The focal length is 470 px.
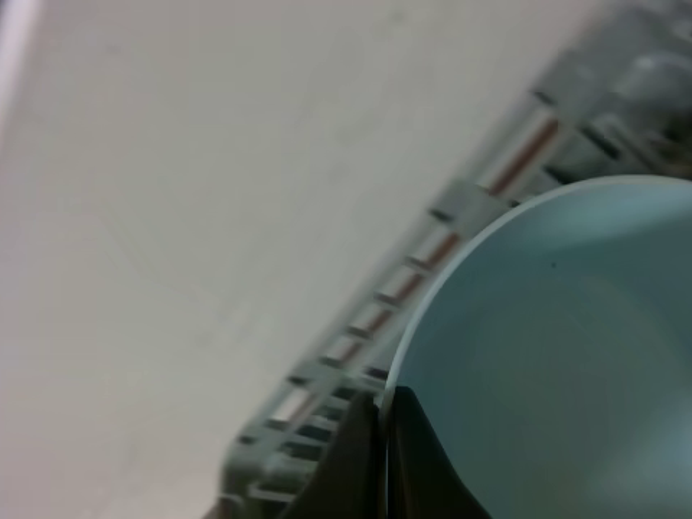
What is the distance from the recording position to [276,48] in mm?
327

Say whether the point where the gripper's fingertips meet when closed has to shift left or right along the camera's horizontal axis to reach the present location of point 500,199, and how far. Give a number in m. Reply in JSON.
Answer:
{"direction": "right", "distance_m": 0.100}

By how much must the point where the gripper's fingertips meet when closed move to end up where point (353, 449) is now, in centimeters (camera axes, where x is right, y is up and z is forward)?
(-0.3, 0.7, -2.7)

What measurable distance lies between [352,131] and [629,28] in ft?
0.65

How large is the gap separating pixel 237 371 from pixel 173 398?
0.08m

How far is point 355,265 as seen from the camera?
0.45 m

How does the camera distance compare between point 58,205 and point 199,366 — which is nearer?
point 58,205

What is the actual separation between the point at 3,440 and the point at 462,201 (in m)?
0.55

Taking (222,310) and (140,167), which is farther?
(222,310)

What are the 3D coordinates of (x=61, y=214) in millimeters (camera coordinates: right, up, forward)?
(-223, 36, 376)

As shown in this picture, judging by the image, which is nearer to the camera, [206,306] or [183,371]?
[206,306]

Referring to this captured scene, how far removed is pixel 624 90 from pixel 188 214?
32.7 centimetres

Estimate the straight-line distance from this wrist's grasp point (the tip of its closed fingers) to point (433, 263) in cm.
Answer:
25.2

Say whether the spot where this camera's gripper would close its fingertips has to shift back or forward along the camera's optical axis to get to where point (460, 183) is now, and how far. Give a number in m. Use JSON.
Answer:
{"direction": "forward", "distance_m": 0.205}

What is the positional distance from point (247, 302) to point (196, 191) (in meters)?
0.12

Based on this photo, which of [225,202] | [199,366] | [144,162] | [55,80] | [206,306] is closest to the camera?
[55,80]

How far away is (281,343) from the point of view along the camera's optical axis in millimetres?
499

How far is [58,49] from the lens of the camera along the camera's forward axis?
31.0cm

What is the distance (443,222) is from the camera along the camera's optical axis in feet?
1.04

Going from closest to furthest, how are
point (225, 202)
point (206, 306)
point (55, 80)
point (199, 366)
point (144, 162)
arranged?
point (55, 80), point (144, 162), point (225, 202), point (206, 306), point (199, 366)

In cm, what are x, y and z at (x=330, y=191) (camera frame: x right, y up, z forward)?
(-1.2, 5.8, 40.0)

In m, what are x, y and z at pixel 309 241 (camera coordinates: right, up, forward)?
(-0.033, 0.016, 0.427)

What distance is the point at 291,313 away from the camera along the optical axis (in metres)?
0.48

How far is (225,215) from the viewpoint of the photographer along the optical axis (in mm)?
398

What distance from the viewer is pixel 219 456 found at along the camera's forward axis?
60.5 centimetres

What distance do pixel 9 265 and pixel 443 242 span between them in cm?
35.4

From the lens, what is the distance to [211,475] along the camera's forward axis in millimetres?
626
